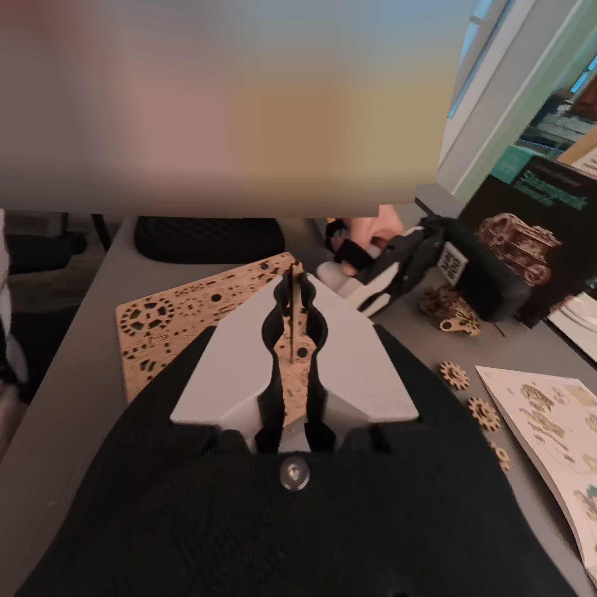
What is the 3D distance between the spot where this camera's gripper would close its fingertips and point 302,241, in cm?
24.2

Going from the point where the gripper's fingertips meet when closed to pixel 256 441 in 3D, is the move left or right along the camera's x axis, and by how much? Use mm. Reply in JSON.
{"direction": "left", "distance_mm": 29}

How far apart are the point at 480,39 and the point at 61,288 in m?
3.896

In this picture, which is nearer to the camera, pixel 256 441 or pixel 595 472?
pixel 256 441

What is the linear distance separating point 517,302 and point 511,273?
0.025 meters

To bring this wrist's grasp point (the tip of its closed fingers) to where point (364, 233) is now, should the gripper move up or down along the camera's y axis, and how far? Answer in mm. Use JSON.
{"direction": "up", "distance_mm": 50}

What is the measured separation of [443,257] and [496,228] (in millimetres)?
199

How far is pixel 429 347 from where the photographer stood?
11.24 inches

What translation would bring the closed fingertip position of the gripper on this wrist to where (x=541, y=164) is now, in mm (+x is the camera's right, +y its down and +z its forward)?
(312, -158, 166)

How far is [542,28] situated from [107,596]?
3.843 meters

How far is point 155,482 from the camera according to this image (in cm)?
4.9

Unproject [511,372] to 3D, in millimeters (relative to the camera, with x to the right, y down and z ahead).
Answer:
(242, 84, 284)

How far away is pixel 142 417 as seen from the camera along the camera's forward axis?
0.064 m

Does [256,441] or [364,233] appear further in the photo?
[364,233]

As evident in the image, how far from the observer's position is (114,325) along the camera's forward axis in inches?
8.70

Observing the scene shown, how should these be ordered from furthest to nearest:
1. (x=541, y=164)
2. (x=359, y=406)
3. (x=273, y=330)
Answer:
(x=541, y=164), (x=273, y=330), (x=359, y=406)

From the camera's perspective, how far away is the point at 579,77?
2783mm

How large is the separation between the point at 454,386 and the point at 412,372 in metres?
0.217

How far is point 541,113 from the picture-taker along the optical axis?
2578mm

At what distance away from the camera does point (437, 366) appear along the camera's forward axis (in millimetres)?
268

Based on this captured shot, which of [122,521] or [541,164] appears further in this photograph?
[541,164]

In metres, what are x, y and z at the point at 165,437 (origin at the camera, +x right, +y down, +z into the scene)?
(-0.032, 0.033, 0.060)

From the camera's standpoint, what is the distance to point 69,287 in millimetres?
1088

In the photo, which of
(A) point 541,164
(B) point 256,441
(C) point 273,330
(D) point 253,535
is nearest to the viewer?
(D) point 253,535

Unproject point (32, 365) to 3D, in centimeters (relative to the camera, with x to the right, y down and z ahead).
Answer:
(-32.3, 8.1, 30.4)

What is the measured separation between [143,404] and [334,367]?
0.179 feet

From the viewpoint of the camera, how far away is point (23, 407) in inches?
9.03
